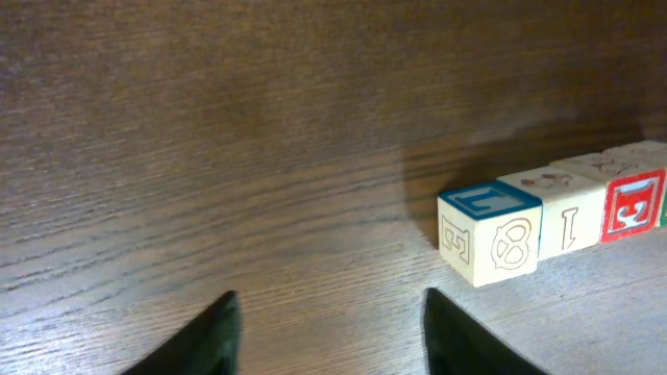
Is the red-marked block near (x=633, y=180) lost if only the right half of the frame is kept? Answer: no
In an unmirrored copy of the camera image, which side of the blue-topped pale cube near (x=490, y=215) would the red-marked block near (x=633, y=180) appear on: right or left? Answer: right
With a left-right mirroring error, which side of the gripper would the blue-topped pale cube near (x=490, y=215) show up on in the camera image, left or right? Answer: left
